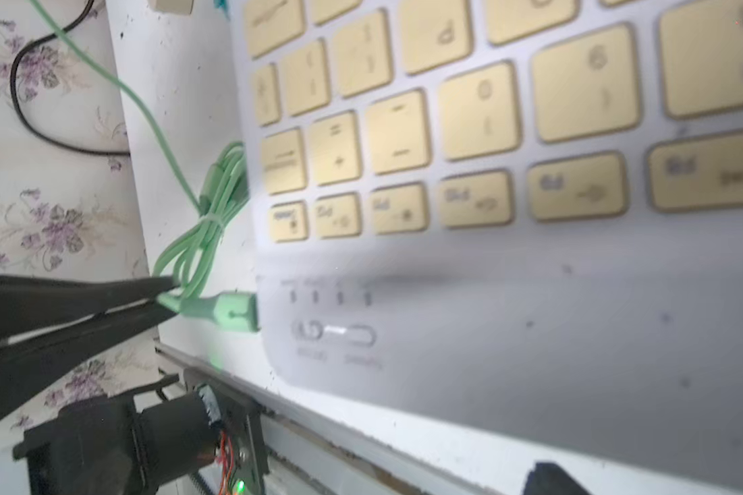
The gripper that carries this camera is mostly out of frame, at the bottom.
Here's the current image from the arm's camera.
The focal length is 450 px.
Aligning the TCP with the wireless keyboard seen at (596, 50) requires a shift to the right.
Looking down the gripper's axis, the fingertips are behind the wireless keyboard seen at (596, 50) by 1.4 cm.
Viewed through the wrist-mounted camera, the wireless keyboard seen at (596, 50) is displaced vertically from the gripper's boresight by 7.9 cm up.
